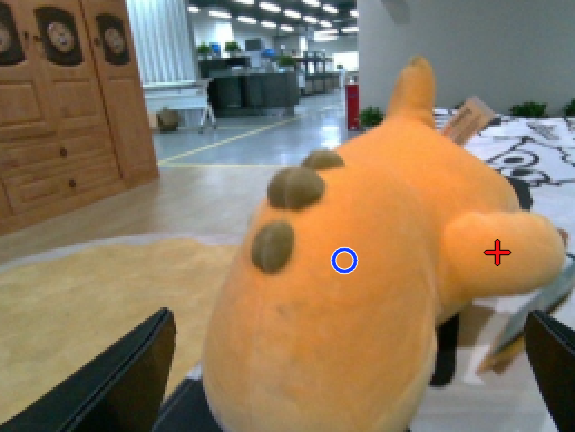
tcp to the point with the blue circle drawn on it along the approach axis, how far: About 46 mm along the axis.
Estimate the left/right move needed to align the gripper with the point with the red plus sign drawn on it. 75 mm right to line up with the point with the red plus sign drawn on it.
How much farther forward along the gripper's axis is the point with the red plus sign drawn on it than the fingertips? Still 79 mm.
